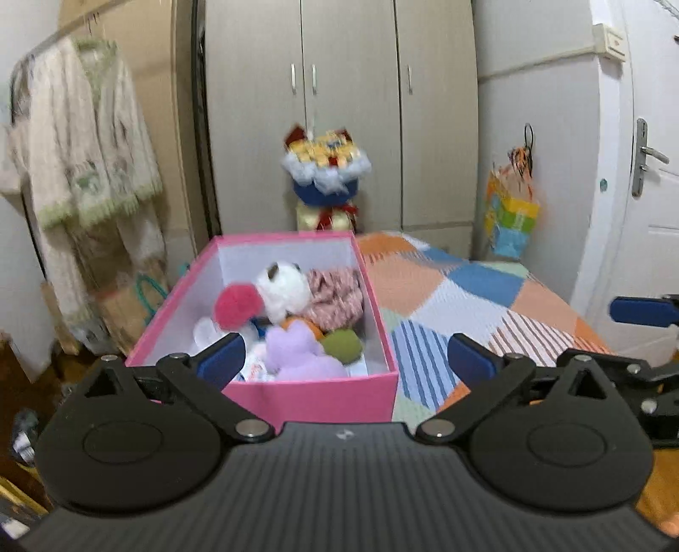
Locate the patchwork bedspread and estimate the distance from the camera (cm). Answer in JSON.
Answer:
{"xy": [463, 306], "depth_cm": 45.9}

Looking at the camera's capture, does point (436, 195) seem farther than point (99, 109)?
Yes

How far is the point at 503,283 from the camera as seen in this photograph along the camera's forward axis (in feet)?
1.672

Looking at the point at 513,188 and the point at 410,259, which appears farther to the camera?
the point at 513,188

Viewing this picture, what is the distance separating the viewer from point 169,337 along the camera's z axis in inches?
10.47

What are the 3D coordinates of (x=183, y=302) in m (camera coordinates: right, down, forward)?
(-0.173, 0.045, 0.313)

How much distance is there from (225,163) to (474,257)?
44.13 inches

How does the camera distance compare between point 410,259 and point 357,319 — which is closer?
point 357,319

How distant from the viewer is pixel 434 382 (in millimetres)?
322

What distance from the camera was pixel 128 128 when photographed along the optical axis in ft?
2.883

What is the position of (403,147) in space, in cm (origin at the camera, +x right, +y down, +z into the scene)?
(23.0, -42.9, 112.6)

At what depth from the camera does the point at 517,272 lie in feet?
1.862

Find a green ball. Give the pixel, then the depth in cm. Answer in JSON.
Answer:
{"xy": [343, 345], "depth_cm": 34.4}

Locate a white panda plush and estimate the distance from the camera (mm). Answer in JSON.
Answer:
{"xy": [284, 289], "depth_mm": 361}

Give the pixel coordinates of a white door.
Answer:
(645, 204)

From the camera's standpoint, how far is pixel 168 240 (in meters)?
1.227

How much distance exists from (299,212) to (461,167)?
690 millimetres

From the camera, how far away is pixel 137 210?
0.998 meters

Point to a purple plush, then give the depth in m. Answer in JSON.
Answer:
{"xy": [297, 353], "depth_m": 0.299}

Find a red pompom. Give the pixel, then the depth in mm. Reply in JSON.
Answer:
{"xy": [236, 306], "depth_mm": 328}

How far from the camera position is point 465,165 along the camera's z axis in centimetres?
119.3

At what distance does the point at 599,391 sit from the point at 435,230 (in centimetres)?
127.5

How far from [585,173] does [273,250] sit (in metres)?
0.778
